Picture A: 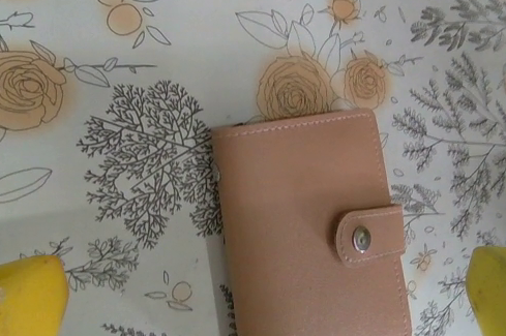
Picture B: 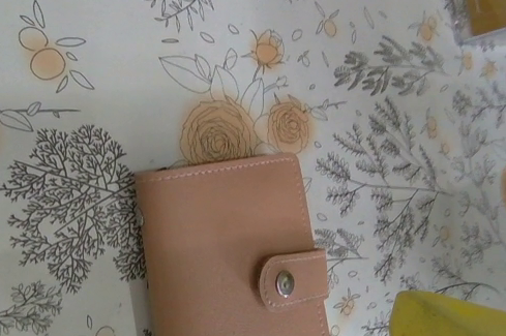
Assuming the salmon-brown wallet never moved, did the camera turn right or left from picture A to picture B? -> right
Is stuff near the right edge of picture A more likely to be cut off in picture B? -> no
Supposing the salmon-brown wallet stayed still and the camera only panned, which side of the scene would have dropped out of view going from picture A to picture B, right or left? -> left
